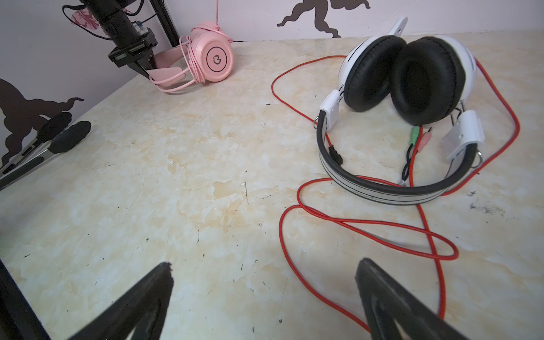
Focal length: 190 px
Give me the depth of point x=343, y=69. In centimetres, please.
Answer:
Maybe 28.1 cm.
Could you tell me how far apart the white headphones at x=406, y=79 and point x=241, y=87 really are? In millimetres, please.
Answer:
I'd say 317 mm.
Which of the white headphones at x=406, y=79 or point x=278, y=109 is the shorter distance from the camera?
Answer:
That's the white headphones at x=406, y=79.
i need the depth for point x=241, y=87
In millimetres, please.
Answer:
451 mm from the camera.
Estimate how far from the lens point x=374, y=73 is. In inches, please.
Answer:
10.4 in, roughly.
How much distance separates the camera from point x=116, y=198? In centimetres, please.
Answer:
Point x=116, y=198 sits about 31.4 cm away.
